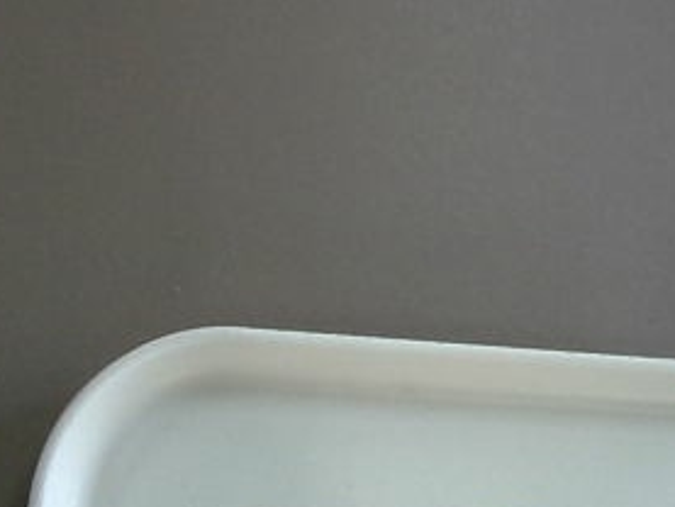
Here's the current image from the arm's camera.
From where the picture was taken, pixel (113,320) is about 23.5 cm away.
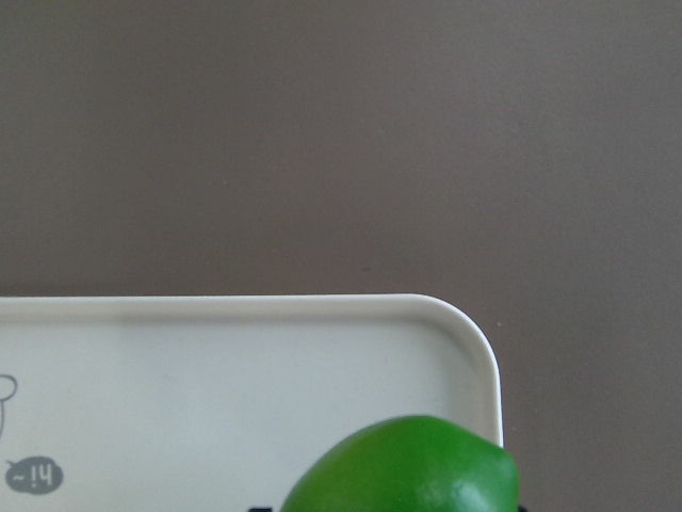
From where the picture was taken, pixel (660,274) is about 20.6 cm away.
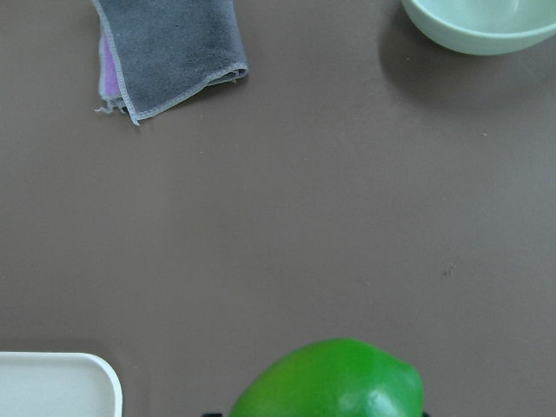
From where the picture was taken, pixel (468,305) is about 26.7 cm away.
